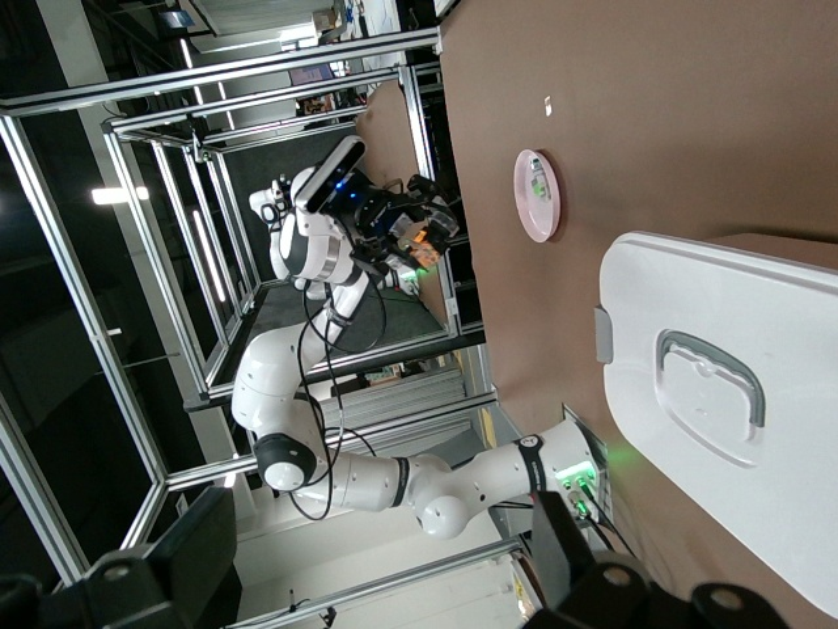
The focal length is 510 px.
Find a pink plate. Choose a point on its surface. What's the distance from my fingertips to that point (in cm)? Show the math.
Where the fingertips would meet: at (388, 501), depth ≈ 16.4 cm
Pink plate: at (537, 186), depth ≈ 99.3 cm
Ahead = object depth − fingertip depth = 99.3 − 16.4 = 82.9 cm
Right of the fingertips ≈ 23.7 cm
Down from the fingertips ≈ -31.4 cm
Straight-line distance = √(ahead² + right² + down²) = √(82.9² + 23.7² + (-31.4)²) = 91.8 cm
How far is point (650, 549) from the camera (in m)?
0.917
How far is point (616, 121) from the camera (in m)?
0.708
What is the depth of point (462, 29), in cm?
122.6
